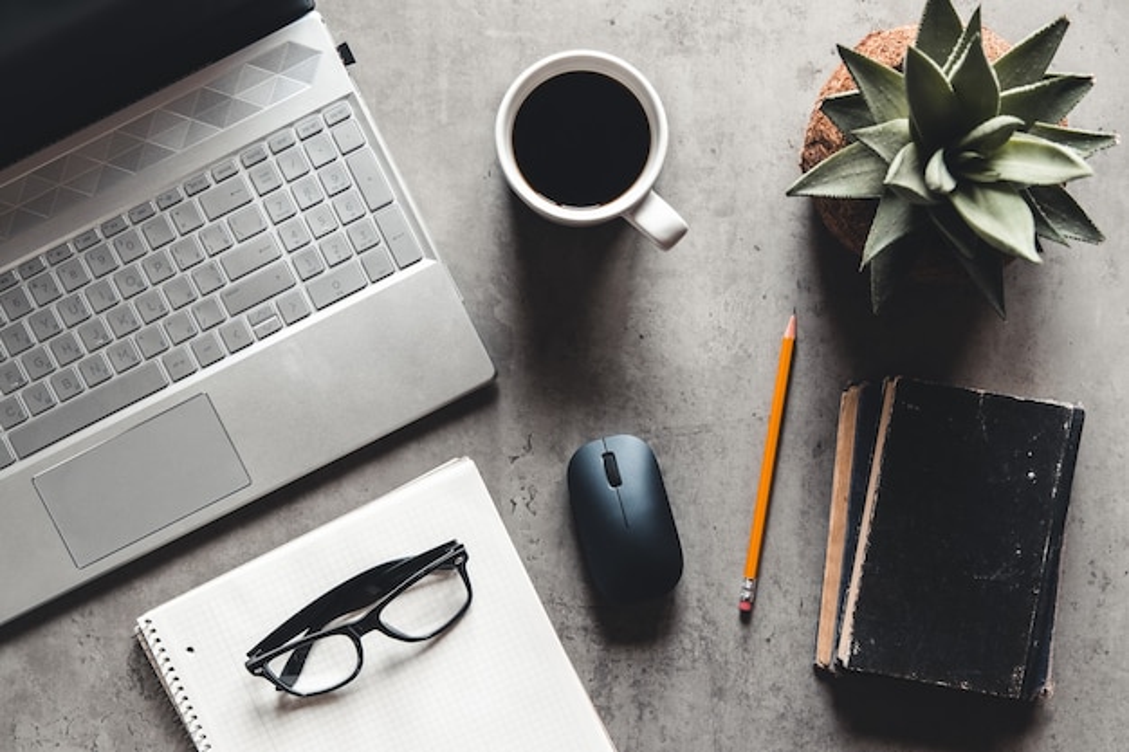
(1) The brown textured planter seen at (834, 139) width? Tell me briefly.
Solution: The brown textured planter seen at (834, 139): about 12.5 centimeters.
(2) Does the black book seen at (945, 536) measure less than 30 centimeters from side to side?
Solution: yes
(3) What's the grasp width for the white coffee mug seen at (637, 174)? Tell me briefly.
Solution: Approximately 9.7 centimeters.
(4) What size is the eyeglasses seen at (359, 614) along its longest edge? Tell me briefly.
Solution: Approximately 14.3 centimeters.
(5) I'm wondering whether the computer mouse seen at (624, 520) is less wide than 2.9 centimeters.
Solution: no
